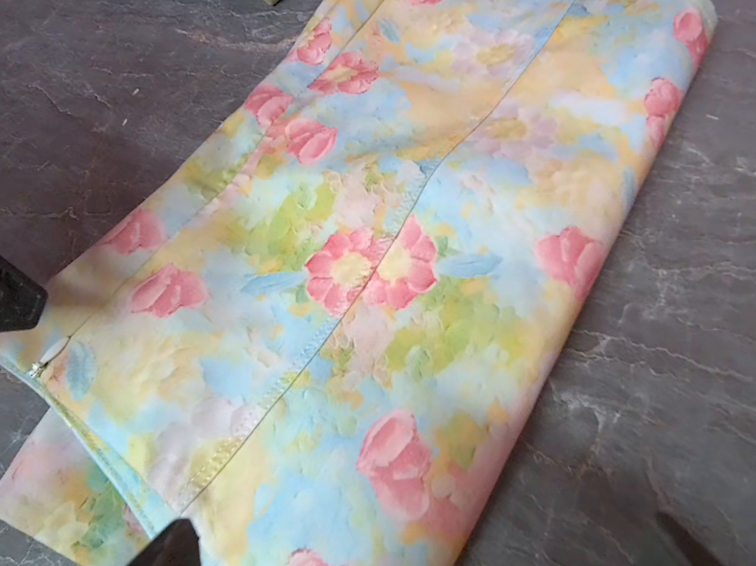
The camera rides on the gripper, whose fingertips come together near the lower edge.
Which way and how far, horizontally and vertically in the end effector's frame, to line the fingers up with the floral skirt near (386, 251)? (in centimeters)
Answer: left by 1.4cm, down by 2.3cm
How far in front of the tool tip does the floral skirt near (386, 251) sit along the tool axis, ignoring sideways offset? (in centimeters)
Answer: 16.4cm
